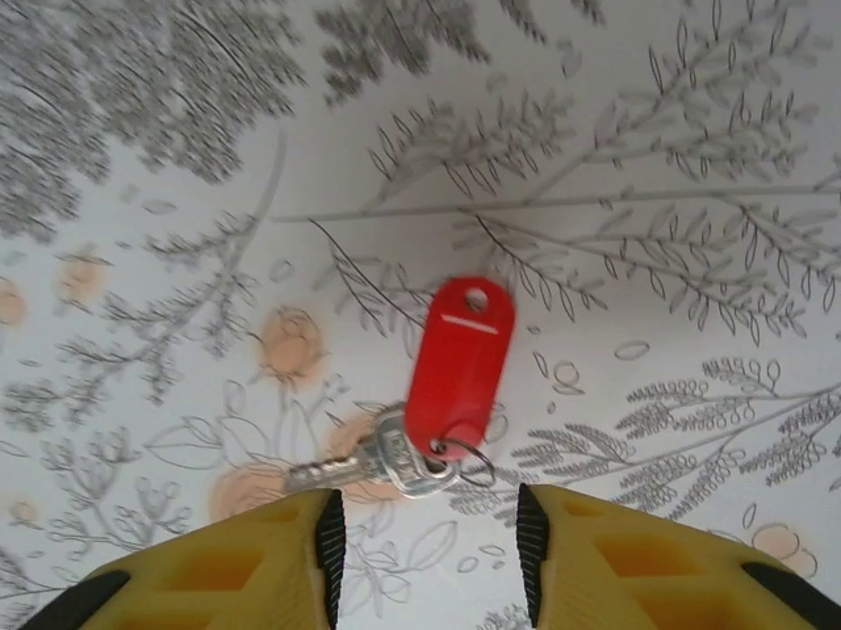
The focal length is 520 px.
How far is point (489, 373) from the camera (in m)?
0.128
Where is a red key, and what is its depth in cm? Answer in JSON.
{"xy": [463, 353], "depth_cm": 12.8}
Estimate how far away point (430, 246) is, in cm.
12.9
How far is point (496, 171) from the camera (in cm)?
12.2
